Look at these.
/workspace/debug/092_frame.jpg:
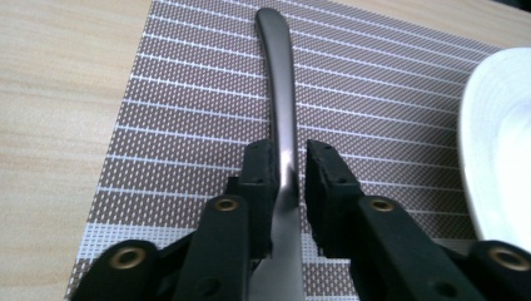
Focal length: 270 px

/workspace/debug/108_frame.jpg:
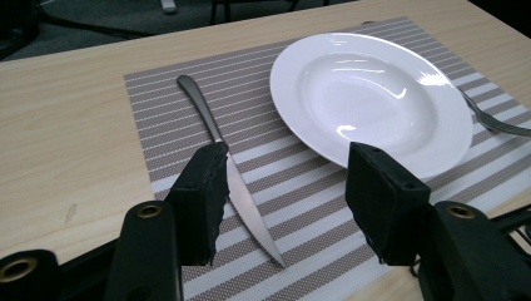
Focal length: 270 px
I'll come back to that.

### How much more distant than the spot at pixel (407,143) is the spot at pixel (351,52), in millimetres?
The spot at pixel (351,52) is 56 millimeters farther back.

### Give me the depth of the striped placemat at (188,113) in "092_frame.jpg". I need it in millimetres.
That's 119 millimeters.

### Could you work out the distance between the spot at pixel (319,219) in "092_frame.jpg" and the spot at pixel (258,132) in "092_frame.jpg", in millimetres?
Roughly 51 millimeters in a straight line.

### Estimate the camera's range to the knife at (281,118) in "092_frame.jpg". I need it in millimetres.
Roughly 110 millimeters from the viewpoint.

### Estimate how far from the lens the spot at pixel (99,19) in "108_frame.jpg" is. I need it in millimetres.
I'd estimate 1420 millimeters.

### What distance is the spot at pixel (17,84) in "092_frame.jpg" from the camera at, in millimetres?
The camera is 105 millimeters from the spot at pixel (17,84) in "092_frame.jpg".

